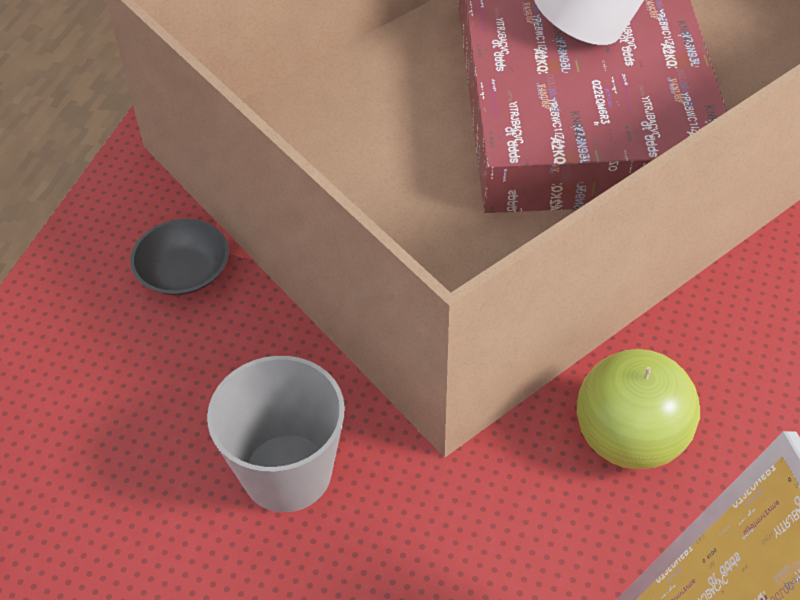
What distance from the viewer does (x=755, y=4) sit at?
3.564 feet

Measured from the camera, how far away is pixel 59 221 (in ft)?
3.05

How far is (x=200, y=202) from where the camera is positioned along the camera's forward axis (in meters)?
0.93

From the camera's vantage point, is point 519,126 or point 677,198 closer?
point 677,198

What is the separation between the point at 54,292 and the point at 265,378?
0.23 metres

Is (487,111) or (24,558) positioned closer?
(24,558)

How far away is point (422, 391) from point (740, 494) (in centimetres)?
24.0

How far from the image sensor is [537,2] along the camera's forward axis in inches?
37.40

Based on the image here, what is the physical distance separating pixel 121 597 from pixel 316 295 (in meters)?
0.25

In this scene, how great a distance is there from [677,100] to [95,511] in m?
0.55

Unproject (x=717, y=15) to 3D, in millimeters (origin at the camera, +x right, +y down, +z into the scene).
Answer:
(301, -269, 1077)

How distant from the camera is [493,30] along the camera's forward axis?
0.98m

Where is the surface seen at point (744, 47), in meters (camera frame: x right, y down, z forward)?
(0.317, -0.233, 1.047)

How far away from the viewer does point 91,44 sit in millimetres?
2428

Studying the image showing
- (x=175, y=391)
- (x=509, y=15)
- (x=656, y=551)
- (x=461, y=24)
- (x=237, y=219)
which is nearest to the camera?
(x=656, y=551)

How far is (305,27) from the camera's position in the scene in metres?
1.01

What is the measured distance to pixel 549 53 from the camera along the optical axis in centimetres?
96.3
